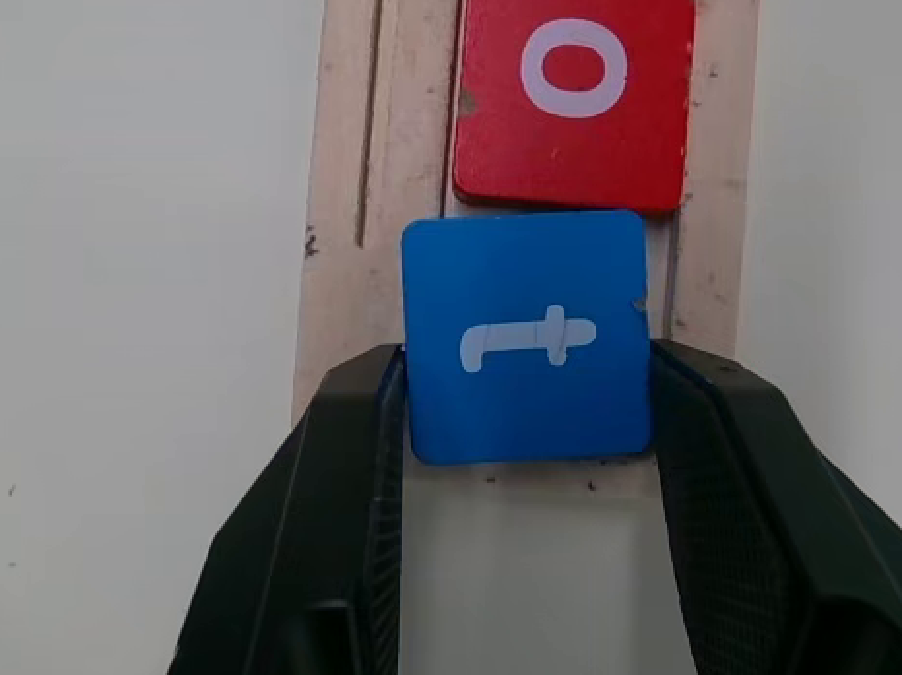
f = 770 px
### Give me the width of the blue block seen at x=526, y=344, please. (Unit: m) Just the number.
0.028

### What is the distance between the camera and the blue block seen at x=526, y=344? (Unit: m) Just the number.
0.090

